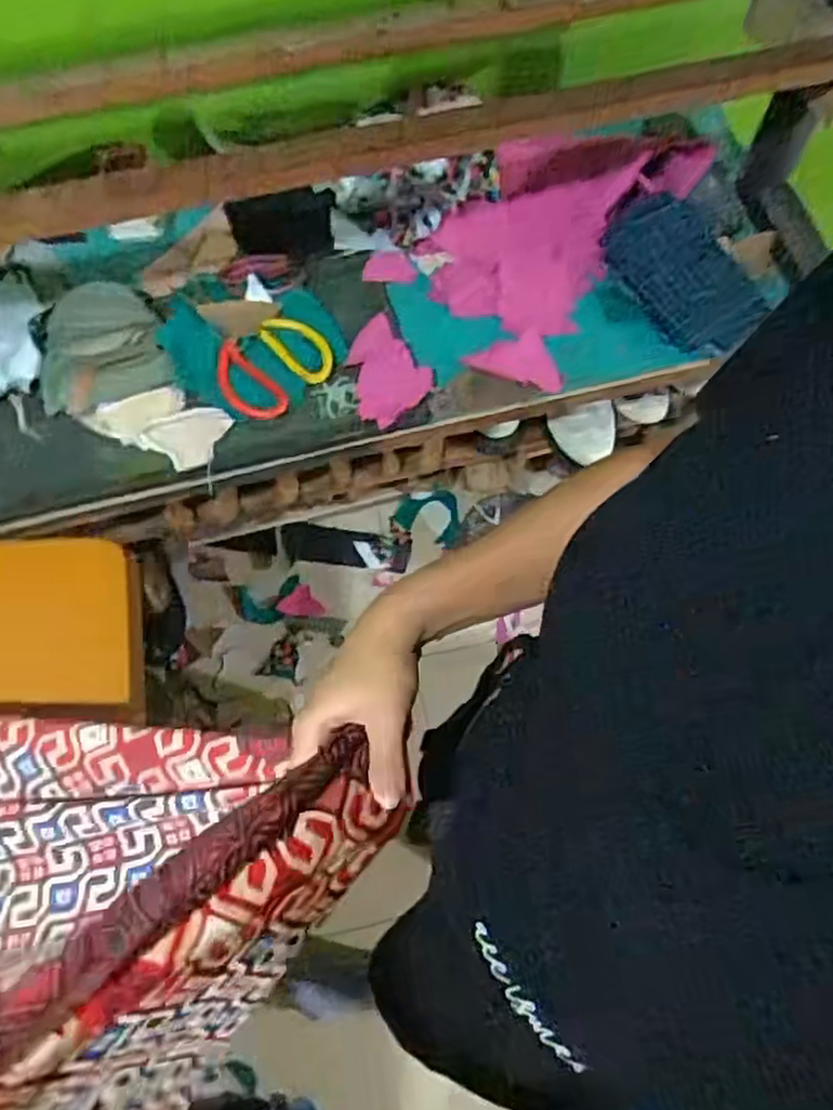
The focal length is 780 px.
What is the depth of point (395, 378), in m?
0.859
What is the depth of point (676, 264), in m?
0.920
